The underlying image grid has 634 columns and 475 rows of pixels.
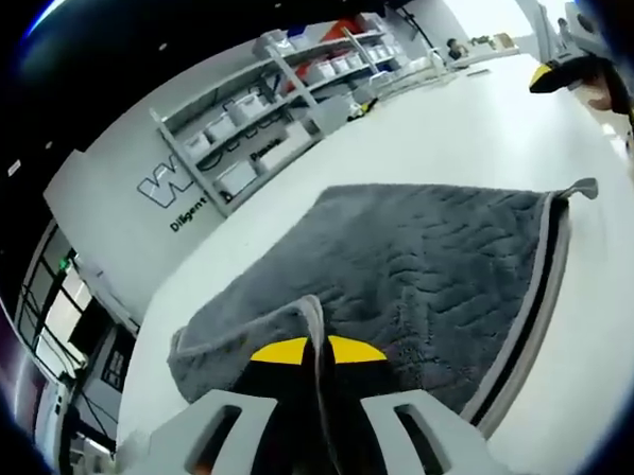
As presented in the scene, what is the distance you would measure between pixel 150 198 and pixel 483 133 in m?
2.817

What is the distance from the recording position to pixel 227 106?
2384mm

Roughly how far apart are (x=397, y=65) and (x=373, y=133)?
4687mm

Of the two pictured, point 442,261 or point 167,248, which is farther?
point 167,248

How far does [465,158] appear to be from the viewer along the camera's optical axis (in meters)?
0.229

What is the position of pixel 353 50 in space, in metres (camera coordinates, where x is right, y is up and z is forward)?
(0.670, 3.466, 3.057)

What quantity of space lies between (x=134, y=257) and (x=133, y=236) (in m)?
0.228

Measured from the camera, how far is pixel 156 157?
2.025m

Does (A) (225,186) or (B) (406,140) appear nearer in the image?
(B) (406,140)

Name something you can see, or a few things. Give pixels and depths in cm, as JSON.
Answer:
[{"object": "white table", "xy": [472, 135], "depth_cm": 26.2}, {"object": "grey towel", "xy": [427, 263], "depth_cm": 13.7}]

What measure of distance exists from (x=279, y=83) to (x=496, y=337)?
3461 mm

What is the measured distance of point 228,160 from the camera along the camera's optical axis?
2491mm

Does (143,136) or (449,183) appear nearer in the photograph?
(449,183)

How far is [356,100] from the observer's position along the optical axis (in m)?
2.905

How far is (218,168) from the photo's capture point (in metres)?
2.433

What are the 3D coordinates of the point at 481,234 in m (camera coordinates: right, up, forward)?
(0.111, 0.002, 0.123)

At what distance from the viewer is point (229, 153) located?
2.483 metres

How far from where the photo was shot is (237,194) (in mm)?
2180
